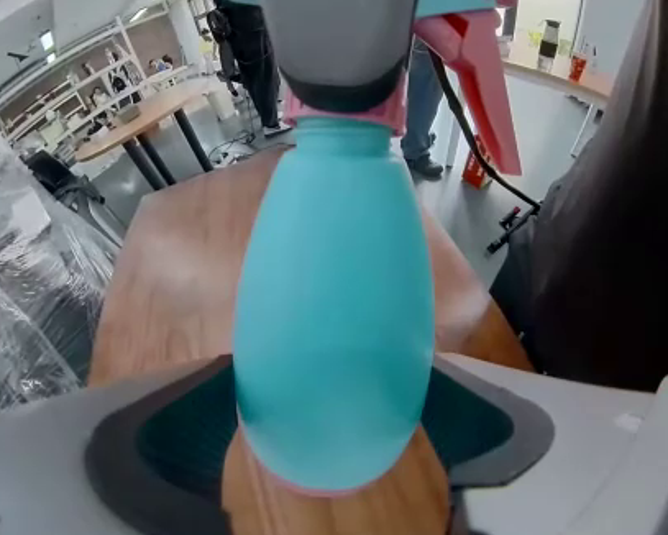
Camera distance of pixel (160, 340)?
30.7 centimetres
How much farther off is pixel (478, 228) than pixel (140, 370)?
96.9 centimetres
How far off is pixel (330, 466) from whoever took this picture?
7.0 centimetres
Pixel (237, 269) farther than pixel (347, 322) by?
30.2 centimetres
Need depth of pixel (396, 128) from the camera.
5.8 centimetres
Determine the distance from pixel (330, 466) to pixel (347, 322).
5.2 centimetres
